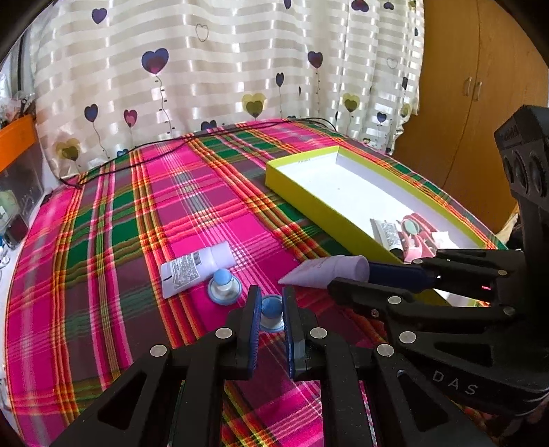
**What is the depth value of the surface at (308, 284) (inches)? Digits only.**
6.1

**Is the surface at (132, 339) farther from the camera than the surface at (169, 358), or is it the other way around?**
surface at (132, 339)

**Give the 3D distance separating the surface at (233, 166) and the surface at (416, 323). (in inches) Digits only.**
12.5

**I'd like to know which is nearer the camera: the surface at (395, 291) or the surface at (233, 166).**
surface at (395, 291)

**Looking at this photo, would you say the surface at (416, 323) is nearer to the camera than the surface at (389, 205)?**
Yes.

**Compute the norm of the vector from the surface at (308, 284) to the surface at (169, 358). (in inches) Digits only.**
4.5

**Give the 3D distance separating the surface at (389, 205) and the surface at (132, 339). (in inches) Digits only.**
13.0

